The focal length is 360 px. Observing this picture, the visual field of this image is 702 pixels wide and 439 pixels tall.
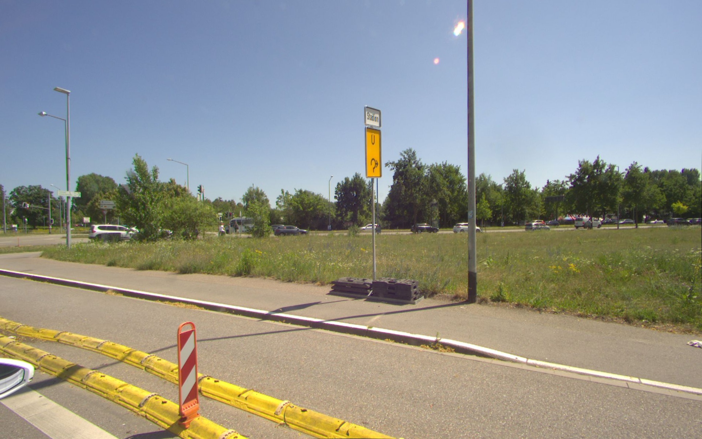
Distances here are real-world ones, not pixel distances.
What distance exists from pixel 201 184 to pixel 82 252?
2940 centimetres

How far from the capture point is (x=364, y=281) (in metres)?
7.33

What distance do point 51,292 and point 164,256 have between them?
367 cm

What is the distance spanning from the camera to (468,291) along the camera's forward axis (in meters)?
6.70

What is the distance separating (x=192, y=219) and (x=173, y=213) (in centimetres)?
171

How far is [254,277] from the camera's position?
31.2ft

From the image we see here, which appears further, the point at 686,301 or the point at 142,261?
the point at 142,261

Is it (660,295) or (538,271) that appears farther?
(538,271)

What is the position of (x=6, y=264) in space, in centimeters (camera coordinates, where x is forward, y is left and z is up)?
(1426, 1373, -145)

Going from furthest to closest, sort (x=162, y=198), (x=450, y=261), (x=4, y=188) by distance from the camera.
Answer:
(x=162, y=198) → (x=4, y=188) → (x=450, y=261)

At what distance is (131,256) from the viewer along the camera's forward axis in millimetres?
13205

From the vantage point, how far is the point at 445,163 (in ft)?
242

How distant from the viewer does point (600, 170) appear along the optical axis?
52.8 m

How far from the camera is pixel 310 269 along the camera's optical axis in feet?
30.1

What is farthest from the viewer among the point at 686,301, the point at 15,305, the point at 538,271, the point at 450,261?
the point at 450,261

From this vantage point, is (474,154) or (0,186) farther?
(0,186)

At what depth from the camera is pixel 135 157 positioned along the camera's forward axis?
931 inches

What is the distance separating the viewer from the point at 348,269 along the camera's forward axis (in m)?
10.0

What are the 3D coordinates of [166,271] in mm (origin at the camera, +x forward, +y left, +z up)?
(11212, 5774, -1354)

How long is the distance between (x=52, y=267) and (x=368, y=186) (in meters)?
61.2

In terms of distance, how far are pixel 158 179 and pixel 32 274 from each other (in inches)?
597

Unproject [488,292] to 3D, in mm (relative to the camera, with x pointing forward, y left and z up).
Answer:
(6478, -2466, -1153)

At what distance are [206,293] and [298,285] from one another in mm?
1999
